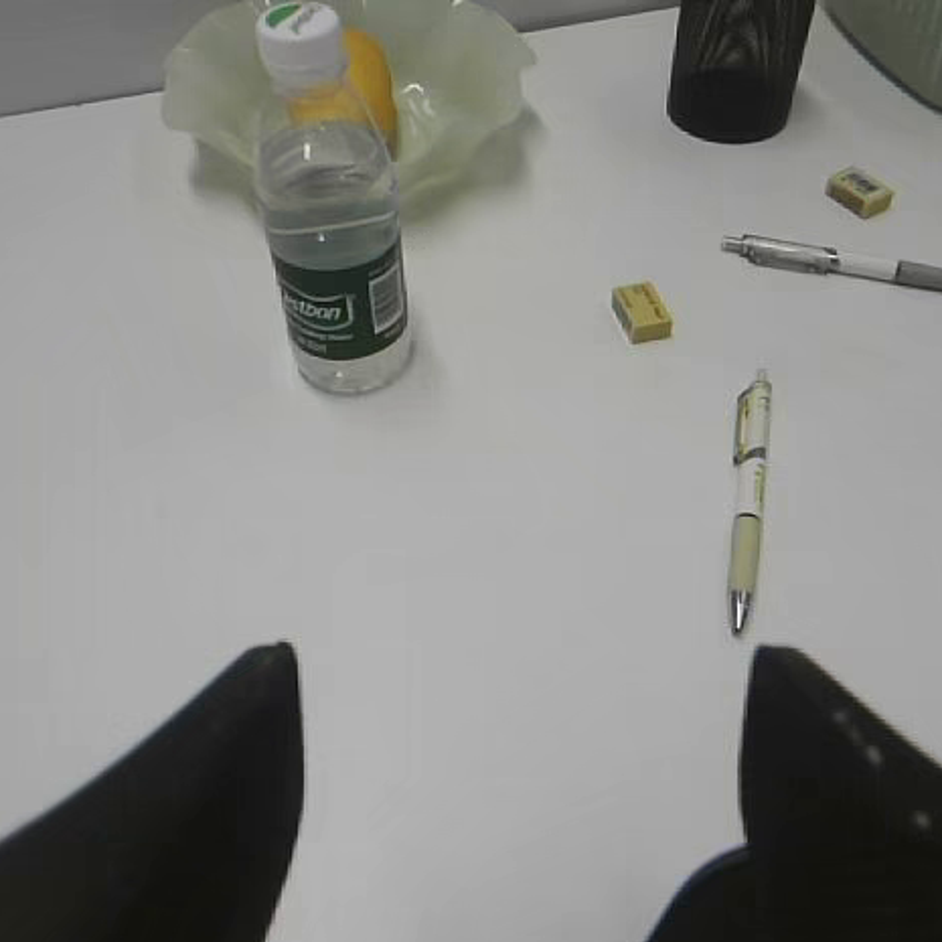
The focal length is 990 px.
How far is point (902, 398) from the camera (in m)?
0.476
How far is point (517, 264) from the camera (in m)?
0.544
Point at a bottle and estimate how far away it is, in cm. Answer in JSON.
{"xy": [327, 181], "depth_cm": 40.1}
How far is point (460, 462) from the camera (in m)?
0.450
